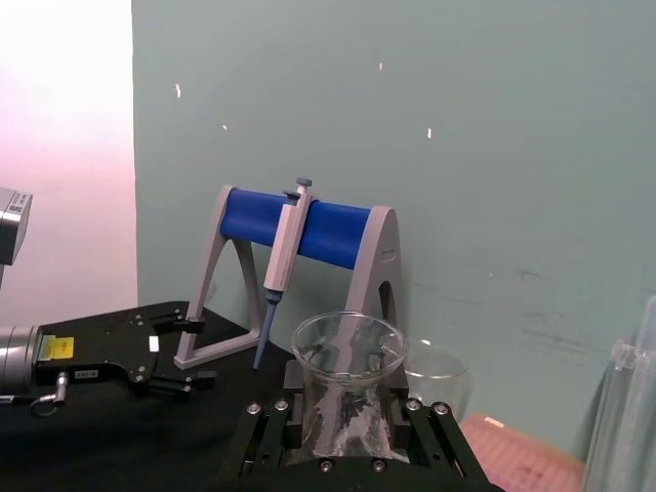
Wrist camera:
Relative to the camera, the spot at pixel [31, 271] sits at a depth of 923 mm.
Weighing the spot at pixel [272, 37] against the spot at pixel [431, 360] for camera distance, the nearer is the spot at pixel [431, 360].
From where the picture was taken, the spot at pixel [169, 231] is about 932 mm away.
Of the pair the spot at pixel [476, 200] and the spot at pixel [190, 204], the one farther out is the spot at pixel [190, 204].
The depth of the spot at pixel [255, 395] is 544 mm.
